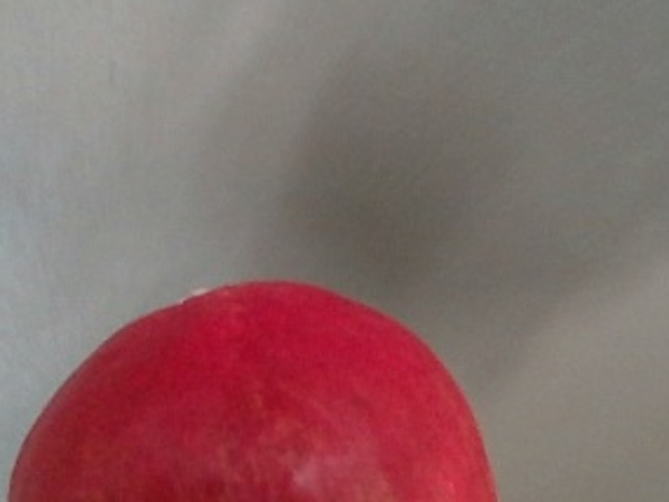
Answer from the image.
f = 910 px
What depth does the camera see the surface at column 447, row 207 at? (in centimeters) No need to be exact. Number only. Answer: 21
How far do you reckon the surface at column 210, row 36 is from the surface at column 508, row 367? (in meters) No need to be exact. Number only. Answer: 0.11
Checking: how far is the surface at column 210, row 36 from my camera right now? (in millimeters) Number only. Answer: 200
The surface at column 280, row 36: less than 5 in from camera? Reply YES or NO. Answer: NO
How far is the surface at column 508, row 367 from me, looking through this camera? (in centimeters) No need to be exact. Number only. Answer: 23
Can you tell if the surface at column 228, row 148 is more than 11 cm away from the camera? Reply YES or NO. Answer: YES
